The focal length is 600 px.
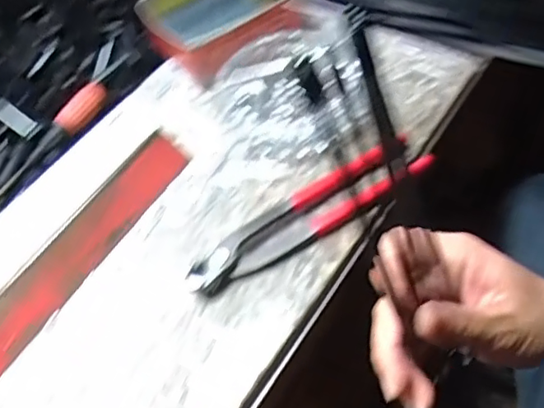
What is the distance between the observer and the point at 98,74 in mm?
559

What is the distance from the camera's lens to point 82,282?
0.437 metres

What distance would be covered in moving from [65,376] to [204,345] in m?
0.091

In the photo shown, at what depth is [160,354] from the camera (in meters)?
0.401

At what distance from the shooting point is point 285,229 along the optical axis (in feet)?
1.427

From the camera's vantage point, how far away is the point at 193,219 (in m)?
0.466

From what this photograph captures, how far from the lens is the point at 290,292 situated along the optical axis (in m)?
0.419

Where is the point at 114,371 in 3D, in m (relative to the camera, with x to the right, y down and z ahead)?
(-0.102, 0.109, 0.399)

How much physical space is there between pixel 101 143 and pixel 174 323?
0.624ft

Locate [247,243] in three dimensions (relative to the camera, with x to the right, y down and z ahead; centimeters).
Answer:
(-1.7, 2.8, 43.0)

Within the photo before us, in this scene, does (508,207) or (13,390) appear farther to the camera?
(508,207)

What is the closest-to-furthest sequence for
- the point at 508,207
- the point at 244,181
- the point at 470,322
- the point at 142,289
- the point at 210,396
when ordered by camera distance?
the point at 470,322 < the point at 210,396 < the point at 142,289 < the point at 244,181 < the point at 508,207

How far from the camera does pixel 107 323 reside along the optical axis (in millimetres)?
419

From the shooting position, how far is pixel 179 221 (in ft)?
1.523

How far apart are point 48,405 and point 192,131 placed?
24.0 cm

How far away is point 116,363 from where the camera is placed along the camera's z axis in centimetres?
40.3

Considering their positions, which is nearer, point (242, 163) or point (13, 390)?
point (13, 390)

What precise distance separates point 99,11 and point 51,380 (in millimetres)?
376

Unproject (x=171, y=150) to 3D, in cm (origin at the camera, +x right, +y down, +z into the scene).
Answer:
(-8.0, -4.2, 49.1)

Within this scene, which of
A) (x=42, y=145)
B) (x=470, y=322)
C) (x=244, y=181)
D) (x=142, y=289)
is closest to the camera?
(x=470, y=322)

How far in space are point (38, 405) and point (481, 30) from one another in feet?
1.518

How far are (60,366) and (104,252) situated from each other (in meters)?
0.086
